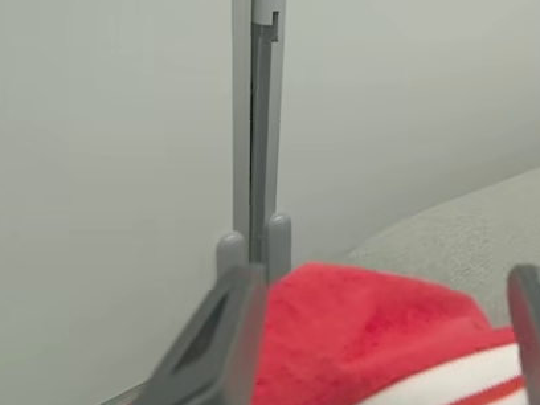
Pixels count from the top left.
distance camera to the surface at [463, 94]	104.2 cm
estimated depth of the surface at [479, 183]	118.2 cm
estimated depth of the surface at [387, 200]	101.7 cm
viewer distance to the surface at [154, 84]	69.0 cm
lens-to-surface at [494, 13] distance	101.6 cm
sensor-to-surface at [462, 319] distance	15.6 cm
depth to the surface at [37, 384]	72.1 cm
